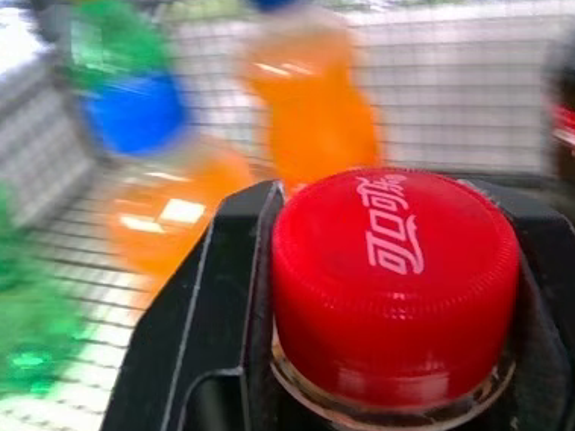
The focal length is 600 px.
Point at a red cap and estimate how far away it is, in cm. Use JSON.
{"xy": [396, 281], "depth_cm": 6.6}
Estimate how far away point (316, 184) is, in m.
0.08
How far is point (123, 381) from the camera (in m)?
0.06
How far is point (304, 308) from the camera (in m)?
0.07
